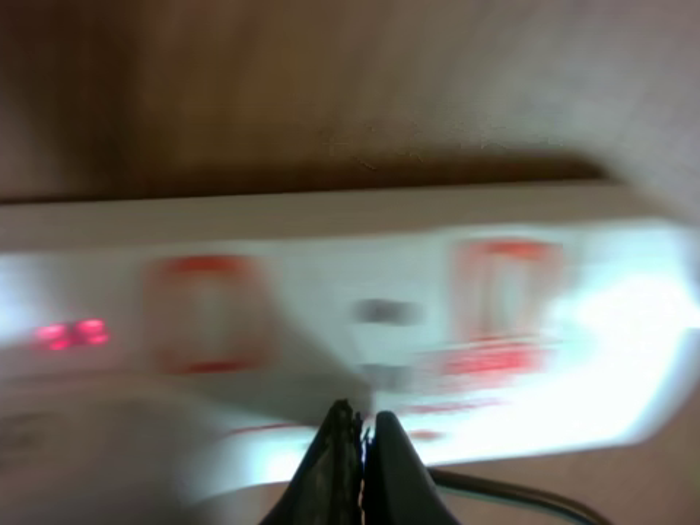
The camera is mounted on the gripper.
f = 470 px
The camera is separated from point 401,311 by 4 in.
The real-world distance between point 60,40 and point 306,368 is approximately 3 in.
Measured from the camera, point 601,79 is 4 in away.
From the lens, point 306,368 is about 4 in away.
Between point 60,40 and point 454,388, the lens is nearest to point 60,40.
